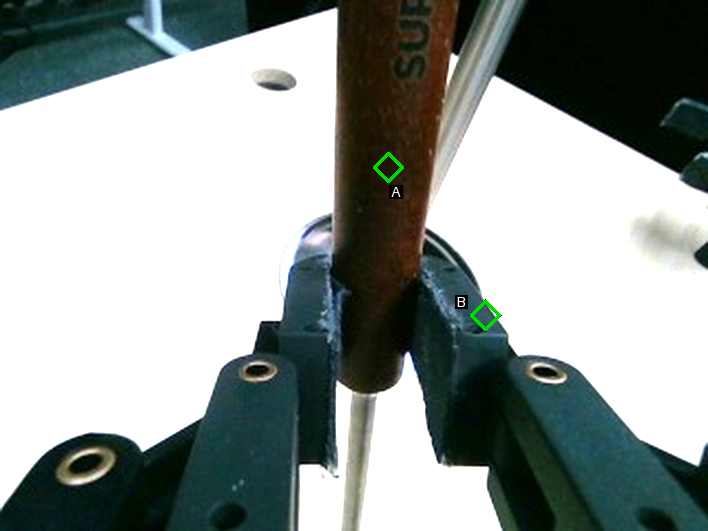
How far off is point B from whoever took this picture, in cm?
approximately 8.2 centimeters
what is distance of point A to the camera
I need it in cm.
approximately 8.0 centimeters
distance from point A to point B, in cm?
approximately 3.0 centimeters
